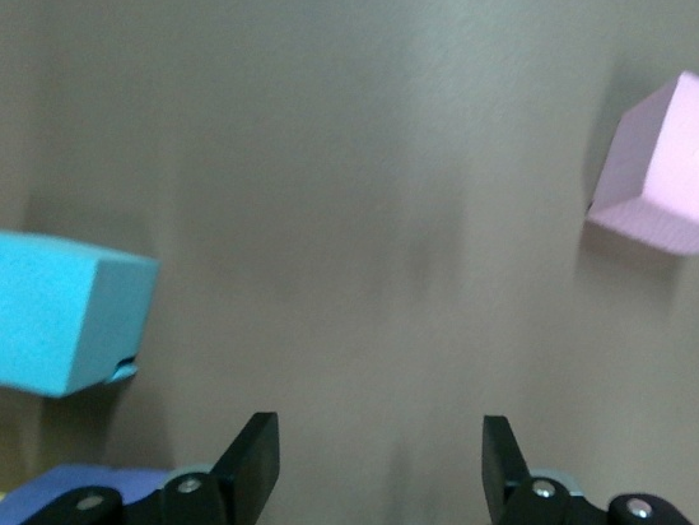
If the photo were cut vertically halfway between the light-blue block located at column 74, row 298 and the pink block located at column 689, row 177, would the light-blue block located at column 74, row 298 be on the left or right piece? left
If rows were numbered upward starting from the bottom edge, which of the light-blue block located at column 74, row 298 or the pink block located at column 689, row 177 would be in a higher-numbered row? the pink block
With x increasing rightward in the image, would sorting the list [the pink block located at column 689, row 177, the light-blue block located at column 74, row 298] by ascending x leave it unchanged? no
